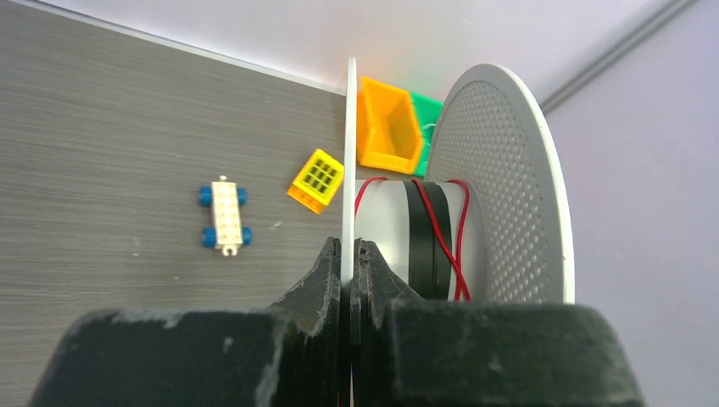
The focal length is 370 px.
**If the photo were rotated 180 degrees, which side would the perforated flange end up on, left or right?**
left

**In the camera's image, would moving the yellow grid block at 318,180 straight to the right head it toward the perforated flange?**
yes

